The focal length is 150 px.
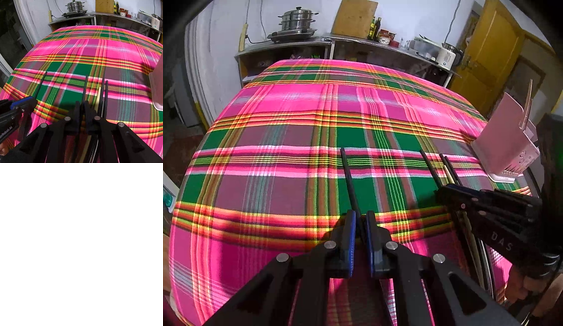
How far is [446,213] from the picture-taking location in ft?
0.49

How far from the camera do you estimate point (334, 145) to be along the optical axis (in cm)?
16.7

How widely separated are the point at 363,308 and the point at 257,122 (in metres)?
0.24

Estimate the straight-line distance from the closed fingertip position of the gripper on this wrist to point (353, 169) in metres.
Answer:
0.05

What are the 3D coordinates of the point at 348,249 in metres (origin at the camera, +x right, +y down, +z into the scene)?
(-0.007, 0.040, 0.076)

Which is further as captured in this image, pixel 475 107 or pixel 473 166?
pixel 475 107

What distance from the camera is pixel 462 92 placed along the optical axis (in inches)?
46.63

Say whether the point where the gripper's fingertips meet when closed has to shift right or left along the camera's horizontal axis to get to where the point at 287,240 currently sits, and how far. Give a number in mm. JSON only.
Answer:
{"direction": "left", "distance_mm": 58}

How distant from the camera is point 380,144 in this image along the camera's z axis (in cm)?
18.5

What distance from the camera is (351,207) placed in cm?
13.3

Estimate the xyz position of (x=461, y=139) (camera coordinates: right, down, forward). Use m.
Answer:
(0.193, -0.069, 0.246)

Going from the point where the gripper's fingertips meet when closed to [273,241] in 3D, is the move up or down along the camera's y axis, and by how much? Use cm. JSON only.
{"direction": "down", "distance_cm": 1.8}

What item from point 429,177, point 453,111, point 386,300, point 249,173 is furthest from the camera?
point 453,111

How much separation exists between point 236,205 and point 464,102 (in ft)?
2.33

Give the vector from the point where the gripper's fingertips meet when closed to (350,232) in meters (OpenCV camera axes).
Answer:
(-0.007, 0.001, -0.038)

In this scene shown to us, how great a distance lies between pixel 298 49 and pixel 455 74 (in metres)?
1.29

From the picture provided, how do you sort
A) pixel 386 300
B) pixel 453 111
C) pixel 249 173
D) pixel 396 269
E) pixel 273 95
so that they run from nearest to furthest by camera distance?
pixel 396 269, pixel 386 300, pixel 249 173, pixel 273 95, pixel 453 111

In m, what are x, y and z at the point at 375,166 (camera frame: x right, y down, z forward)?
(0.014, -0.009, 0.163)

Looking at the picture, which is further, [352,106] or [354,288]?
[352,106]

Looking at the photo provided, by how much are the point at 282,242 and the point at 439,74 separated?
5.752ft

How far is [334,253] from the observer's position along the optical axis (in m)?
0.07

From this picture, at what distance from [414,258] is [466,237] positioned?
0.393ft

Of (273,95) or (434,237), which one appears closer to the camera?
(434,237)

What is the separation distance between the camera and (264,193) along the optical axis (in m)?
0.12

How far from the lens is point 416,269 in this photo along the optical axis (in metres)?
0.06

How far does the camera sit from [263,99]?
19.5 cm

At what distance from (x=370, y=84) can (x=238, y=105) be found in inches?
10.50
